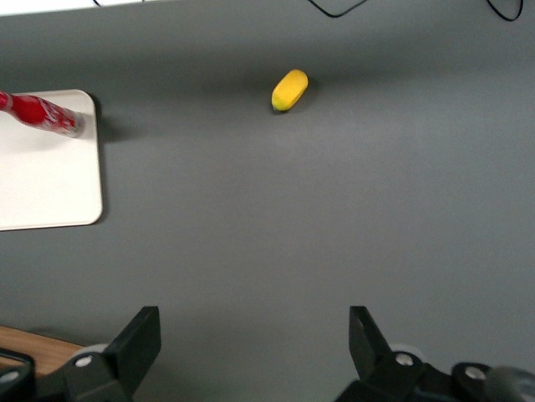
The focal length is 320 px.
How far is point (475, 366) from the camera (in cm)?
8.8
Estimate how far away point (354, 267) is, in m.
0.644
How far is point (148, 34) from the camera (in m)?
0.638
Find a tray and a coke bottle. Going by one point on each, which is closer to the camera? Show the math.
Tray: pixel (43, 179), depth: about 64.5 cm
Coke bottle: pixel (43, 114), depth: about 53.2 cm
Depths: 53.2 < 64.5
Closer: coke bottle
